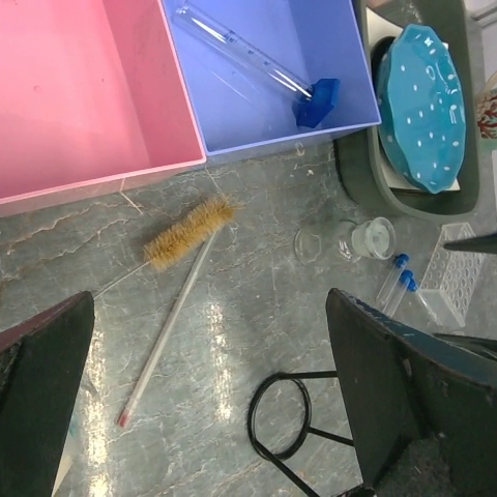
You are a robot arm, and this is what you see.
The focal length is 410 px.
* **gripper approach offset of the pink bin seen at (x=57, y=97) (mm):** 189
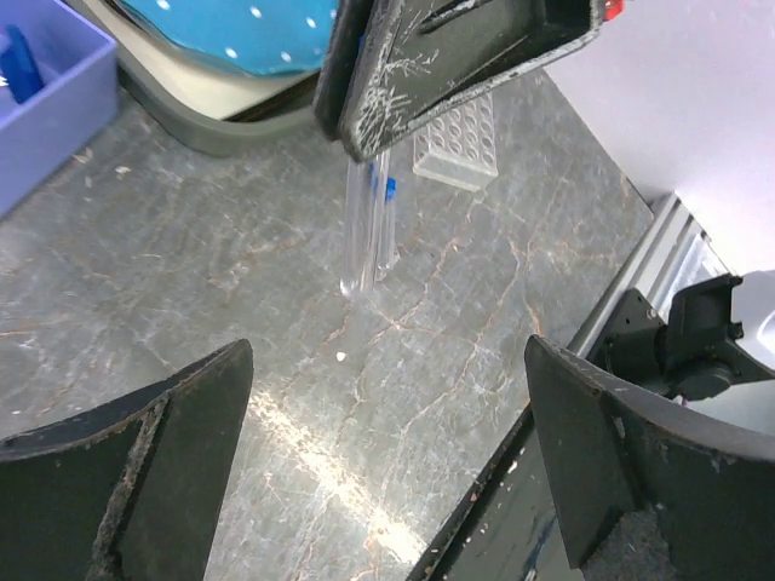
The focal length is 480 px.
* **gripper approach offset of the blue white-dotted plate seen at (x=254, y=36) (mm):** 290
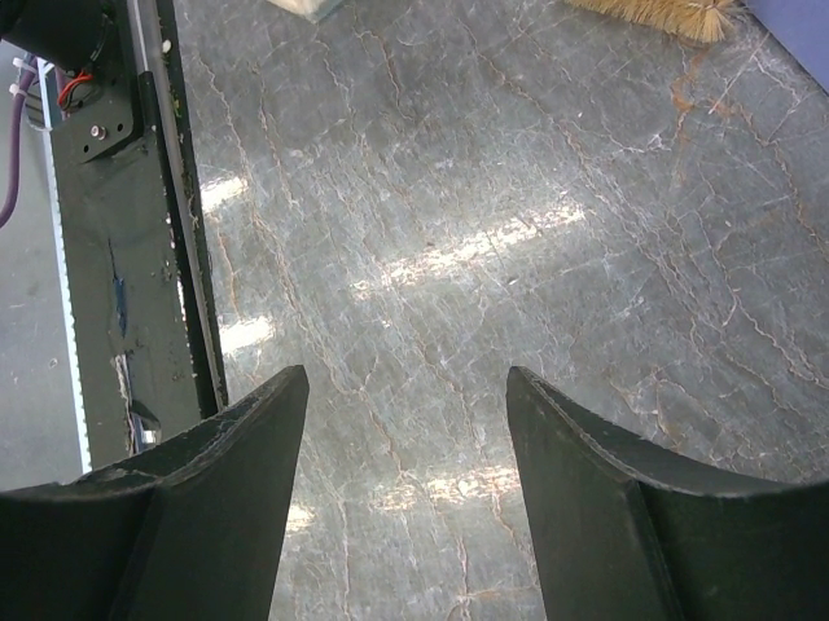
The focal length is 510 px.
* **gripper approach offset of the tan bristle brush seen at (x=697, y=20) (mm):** 151
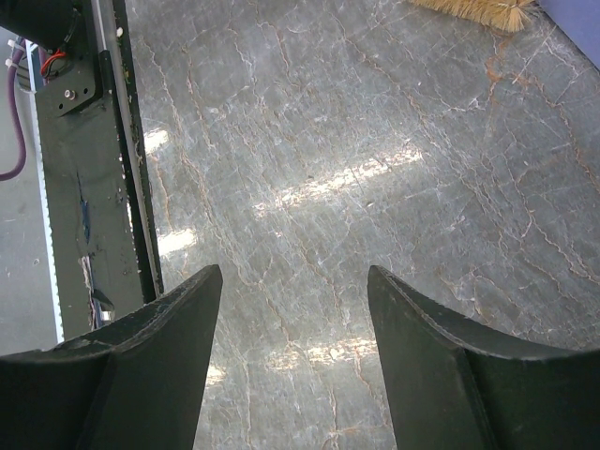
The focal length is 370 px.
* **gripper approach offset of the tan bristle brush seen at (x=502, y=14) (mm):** 151
